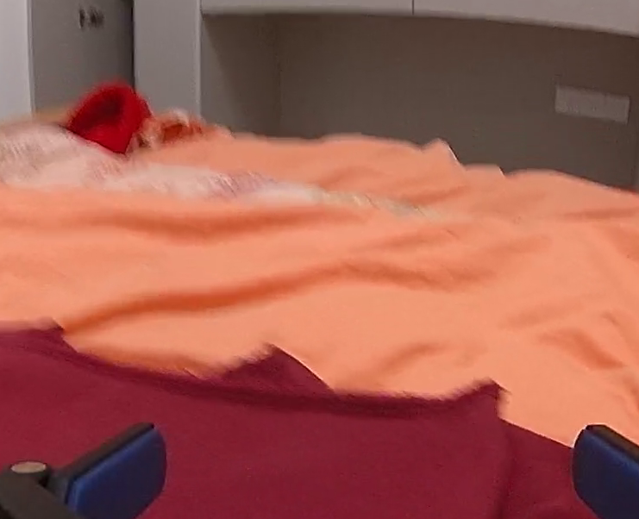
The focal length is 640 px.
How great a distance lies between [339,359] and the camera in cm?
37.1

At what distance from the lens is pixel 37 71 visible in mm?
1982

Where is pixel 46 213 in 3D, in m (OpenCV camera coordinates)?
(-0.270, -0.046, 0.592)

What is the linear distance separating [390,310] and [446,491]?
0.648 ft

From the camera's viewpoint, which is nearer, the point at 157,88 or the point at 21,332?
the point at 21,332

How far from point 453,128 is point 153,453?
2.179 m

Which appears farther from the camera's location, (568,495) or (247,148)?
(247,148)

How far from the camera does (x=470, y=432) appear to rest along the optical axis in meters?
0.279

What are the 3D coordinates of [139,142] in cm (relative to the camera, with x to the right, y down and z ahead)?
(-39.6, -25.5, 135.4)

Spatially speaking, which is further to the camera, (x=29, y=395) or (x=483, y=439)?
(x=29, y=395)

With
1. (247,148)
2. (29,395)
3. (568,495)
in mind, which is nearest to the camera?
(568,495)

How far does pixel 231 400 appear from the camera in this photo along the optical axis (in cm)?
31.5

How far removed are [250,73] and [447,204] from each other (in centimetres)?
138.1

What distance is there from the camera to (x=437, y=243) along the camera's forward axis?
531mm

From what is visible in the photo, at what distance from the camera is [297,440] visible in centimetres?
28.1

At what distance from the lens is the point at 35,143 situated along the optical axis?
1.040 meters

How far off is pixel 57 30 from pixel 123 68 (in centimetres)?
35.8

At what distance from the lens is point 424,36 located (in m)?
2.113

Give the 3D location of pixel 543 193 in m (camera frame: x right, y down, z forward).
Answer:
(0.377, -0.113, 1.037)

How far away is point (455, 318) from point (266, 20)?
2.008m

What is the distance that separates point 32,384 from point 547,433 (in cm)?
27.0

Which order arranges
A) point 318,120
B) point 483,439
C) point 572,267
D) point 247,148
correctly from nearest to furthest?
1. point 483,439
2. point 572,267
3. point 247,148
4. point 318,120

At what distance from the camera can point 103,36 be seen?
2186 millimetres
